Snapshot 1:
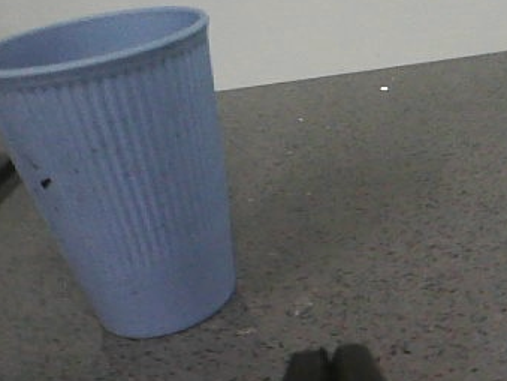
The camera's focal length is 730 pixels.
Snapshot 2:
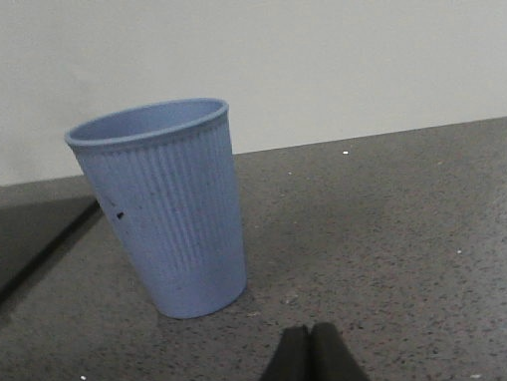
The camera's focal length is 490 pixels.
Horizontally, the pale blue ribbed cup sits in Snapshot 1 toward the left.
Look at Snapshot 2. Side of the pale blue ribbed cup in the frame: left.
